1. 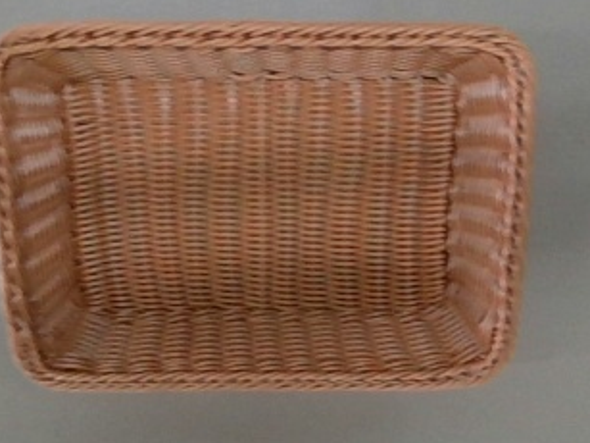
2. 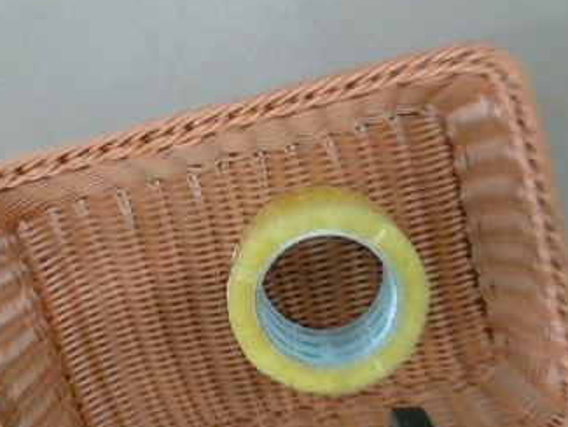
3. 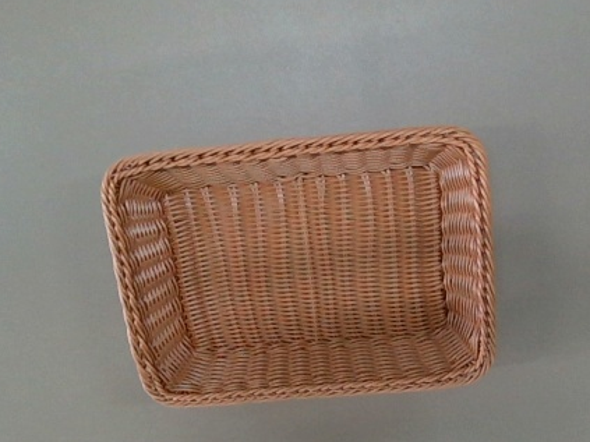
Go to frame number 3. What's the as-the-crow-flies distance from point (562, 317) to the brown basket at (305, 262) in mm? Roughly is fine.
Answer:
271
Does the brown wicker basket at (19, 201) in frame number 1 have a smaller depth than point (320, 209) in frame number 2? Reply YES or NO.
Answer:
NO.
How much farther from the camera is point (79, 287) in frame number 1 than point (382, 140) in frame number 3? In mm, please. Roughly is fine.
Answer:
76
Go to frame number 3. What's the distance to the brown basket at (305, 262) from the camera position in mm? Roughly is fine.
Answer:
545
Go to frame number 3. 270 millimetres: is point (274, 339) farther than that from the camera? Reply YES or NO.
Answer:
YES.
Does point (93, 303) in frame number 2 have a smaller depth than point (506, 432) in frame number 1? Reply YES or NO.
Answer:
YES.
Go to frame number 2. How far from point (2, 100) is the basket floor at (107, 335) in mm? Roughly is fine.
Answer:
161
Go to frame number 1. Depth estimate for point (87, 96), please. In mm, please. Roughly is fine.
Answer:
504
